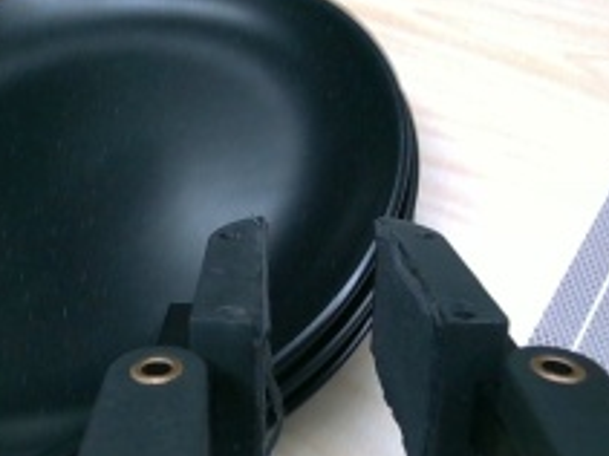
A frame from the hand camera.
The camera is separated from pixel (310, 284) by 188 millimetres.
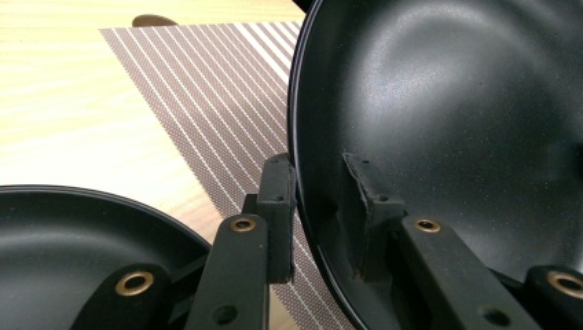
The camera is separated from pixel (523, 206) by 162 millimetres.
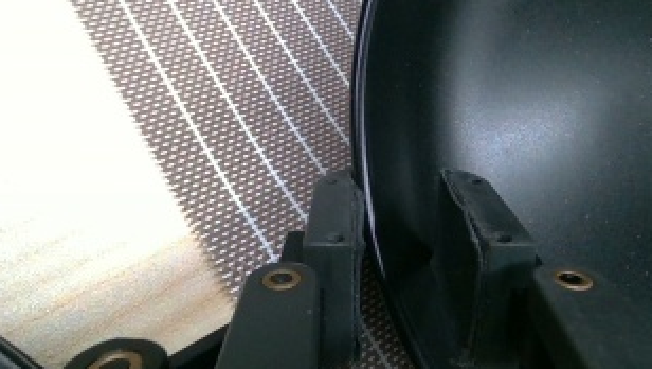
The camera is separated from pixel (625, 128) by 153 millimetres.
